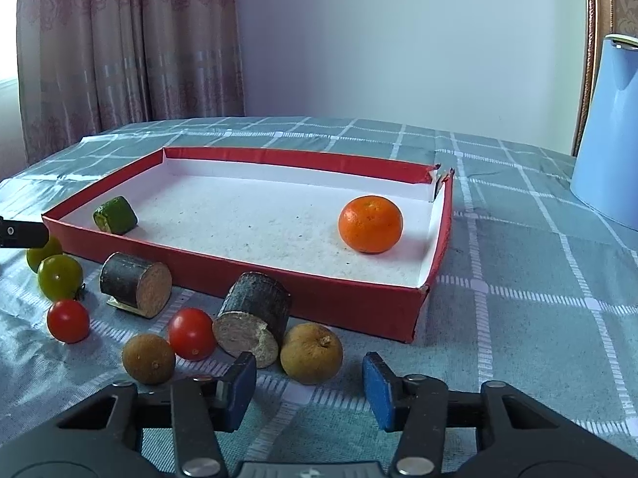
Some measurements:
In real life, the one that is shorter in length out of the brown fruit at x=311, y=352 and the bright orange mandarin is the brown fruit.
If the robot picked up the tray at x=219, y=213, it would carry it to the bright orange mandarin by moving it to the right in the frame.
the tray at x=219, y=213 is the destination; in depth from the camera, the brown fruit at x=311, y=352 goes farther
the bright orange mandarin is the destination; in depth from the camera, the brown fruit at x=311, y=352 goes farther
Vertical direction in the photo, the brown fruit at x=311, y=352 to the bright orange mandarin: up.
